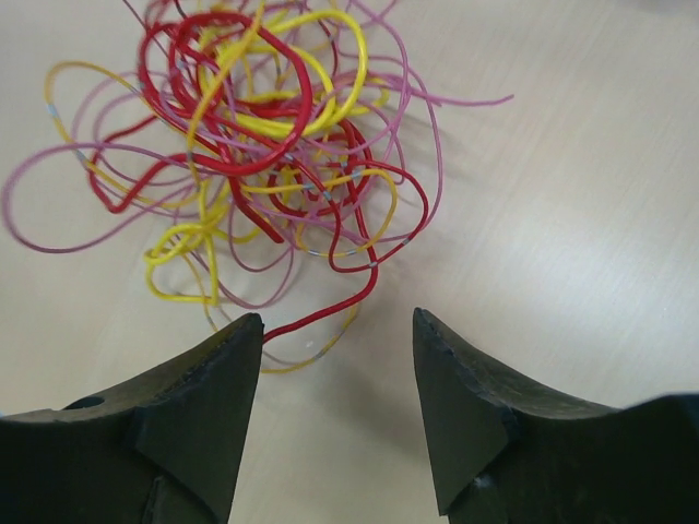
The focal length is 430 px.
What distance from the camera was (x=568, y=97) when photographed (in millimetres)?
171

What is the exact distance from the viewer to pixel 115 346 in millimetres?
211

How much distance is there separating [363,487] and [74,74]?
24.6cm

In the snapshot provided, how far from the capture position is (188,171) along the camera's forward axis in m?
0.205

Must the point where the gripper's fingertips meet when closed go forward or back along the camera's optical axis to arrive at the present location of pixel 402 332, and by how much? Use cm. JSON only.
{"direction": "forward", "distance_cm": 3.4}

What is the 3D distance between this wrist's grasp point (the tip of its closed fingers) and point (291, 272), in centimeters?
5.2

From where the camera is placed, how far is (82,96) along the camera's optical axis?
0.218 m

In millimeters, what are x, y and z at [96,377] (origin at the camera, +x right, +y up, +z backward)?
(-127, -56, -213)

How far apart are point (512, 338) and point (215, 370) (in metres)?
0.123

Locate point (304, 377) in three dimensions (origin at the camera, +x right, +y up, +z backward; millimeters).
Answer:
(-21, -50, -191)

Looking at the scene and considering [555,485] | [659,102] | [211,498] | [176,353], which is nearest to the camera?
[555,485]

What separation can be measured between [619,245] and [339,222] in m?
0.111

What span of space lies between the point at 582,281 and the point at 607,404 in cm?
4.9

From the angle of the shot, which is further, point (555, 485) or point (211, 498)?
point (211, 498)

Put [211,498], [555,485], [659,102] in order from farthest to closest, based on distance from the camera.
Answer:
[659,102] > [211,498] > [555,485]

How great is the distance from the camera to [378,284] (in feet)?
0.608

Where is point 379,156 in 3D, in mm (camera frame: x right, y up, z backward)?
(12, 47, -187)

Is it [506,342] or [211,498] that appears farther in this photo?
[506,342]

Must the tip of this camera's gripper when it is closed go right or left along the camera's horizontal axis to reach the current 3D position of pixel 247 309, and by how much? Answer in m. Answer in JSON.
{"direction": "left", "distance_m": 0.043}

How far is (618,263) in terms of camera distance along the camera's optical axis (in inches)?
6.54

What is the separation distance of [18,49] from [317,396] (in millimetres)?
239

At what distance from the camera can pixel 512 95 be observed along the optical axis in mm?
175

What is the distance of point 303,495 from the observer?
19.0 cm

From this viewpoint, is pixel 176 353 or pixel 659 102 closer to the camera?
pixel 659 102

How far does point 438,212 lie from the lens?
18.1cm

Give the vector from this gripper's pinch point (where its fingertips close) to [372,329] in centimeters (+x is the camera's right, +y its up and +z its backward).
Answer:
(1.4, -0.8, -3.6)

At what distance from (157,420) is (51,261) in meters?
0.196
